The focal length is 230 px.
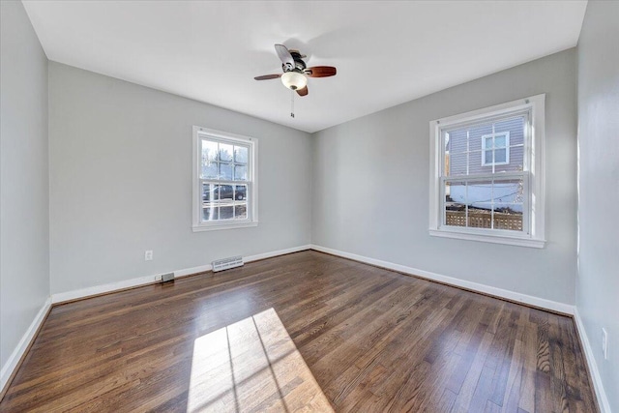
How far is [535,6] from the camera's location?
1777 millimetres

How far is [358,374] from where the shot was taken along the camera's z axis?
152 cm

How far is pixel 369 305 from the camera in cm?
249

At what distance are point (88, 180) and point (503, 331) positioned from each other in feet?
14.9

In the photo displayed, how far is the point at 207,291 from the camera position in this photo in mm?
2848

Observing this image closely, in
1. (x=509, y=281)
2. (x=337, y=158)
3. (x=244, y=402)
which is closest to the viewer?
(x=244, y=402)

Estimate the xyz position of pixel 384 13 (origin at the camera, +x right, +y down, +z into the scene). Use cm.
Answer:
(61, -156, 185)

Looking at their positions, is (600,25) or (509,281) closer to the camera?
(600,25)

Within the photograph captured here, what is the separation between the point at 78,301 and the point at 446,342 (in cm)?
375

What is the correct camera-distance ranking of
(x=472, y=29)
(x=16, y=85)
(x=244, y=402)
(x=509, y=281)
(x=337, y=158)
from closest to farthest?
1. (x=244, y=402)
2. (x=16, y=85)
3. (x=472, y=29)
4. (x=509, y=281)
5. (x=337, y=158)

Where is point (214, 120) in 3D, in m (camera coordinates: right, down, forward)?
(-1.52, -1.38, 3.65)

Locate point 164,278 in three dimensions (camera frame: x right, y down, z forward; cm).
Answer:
(-199, 99, 315)

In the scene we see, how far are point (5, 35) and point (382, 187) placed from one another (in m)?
4.04

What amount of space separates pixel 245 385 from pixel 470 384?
4.68ft

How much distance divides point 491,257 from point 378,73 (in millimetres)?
2572

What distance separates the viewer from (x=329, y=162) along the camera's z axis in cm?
477

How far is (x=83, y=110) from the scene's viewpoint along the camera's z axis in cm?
263

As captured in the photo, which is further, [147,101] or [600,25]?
[147,101]

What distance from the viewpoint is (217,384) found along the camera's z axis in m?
1.44

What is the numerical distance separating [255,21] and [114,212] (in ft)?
8.85

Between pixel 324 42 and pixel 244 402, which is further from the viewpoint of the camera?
pixel 324 42

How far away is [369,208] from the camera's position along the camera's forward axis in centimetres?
402

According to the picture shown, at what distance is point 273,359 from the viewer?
1664mm
